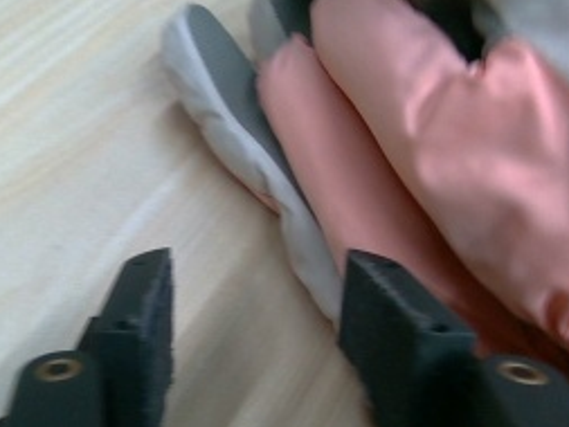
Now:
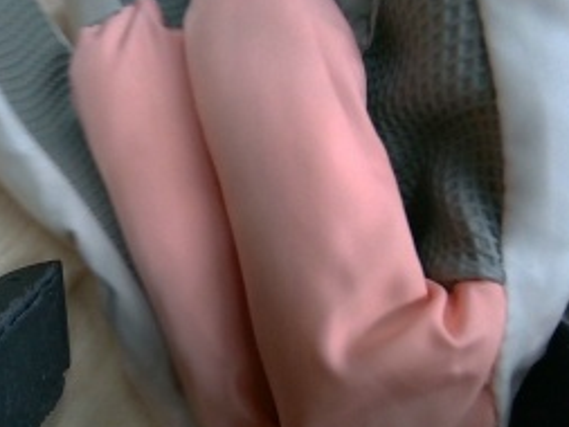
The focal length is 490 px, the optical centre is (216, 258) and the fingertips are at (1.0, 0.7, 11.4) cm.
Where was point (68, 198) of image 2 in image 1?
[262, 156]
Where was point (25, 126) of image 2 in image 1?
[236, 118]
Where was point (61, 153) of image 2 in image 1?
[256, 132]
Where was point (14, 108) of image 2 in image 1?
[230, 109]
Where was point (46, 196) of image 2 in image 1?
[248, 156]
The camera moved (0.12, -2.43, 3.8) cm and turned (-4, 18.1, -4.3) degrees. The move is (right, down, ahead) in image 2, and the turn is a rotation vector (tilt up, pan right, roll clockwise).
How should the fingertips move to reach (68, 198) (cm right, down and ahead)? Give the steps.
Match in image 1: (262, 156)
Lens distortion: small
With the camera's turn undone = (262, 156) rotated by (4, -18.1, 4.3) degrees = (114, 115)
Disparity in y = 115 - 198 = -83 px
Pixels from centre = 115 - 258 = -143 px
Depth = (focal length * move down - pixels from centre * move ahead) / disparity = (490 * (-2.43) - (-143) * 3.8) / (-83) = (-1190.7 - (-543.4)) / (-83) = -647.3 / (-83) = 7.8 cm
Right of the camera = (x - centre x) * depth / focal length = (68 - 216) * 7.8 / 490 = -2.4 cm
Down from the camera = (y - centre y) * depth / focal length = (198 - 258) * 7.8 / 490 = -1.0 cm
From the fingertips = (right, down, depth) - fingertips = (-2.4, -1.0, 7.8) - (1.0, 0.7, 11.4) = (-3.4, -1.7, -3.6) cm
Between the fingers? no
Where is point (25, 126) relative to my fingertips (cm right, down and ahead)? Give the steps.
Match in image 1: (236, 118)
Lens distortion: small
With the camera's turn undone = (236, 118) rotated by (4, -18.1, 4.3) degrees = (89, 70)
Disparity in x = 89 - 25 = 64 px
Pixels from centre = 89 - 216 = -127 px
Depth = (focal length * move right - pixels from centre * move ahead) / disparity = (490 * 0.12 - (-127) * 3.8) / 64 = (58.8 - (-482.6)) / 64 = 541.4 / 64 = 8.5 cm
Right of the camera = (x - centre x) * depth / focal length = (25 - 216) * 8.5 / 490 = -3.3 cm
Down from the camera = (y - centre y) * depth / focal length = (126 - 258) * 8.5 / 490 = -2.3 cm
From the fingertips = (right, down, depth) - fingertips = (-3.3, -2.3, 8.5) - (1.0, 0.7, 11.4) = (-4.3, -3.0, -2.9) cm
Between the fingers? no
